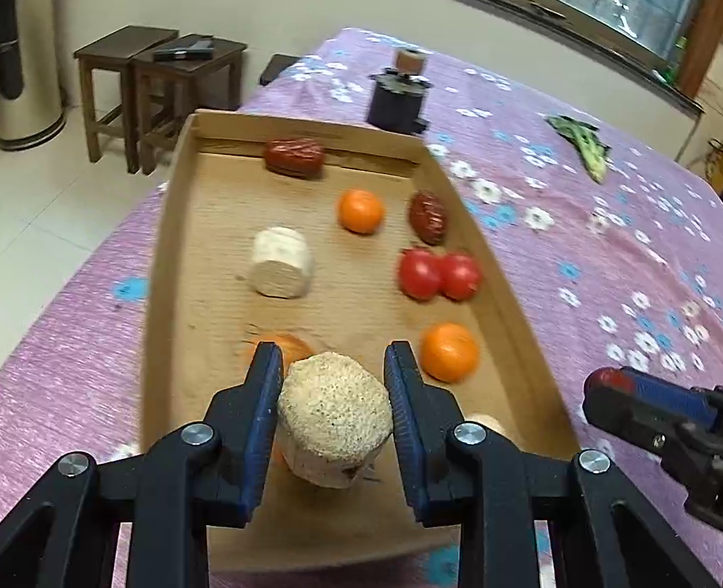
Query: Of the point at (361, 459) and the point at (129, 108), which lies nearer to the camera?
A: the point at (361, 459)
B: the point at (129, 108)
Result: A
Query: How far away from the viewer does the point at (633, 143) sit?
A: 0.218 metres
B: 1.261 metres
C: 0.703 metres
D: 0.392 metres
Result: C
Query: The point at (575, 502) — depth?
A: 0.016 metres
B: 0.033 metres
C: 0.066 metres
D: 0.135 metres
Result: C
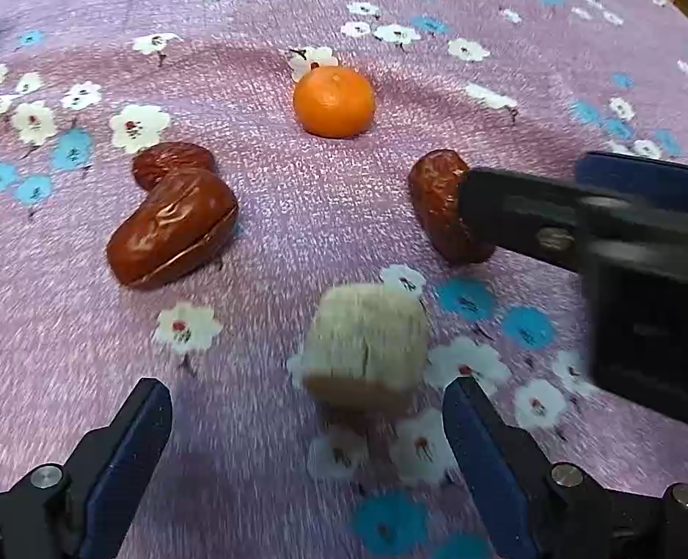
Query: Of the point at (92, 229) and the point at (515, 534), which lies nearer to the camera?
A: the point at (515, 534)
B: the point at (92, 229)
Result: A
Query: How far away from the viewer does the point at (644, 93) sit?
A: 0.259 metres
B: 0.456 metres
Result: A
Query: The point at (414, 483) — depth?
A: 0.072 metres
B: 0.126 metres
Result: B
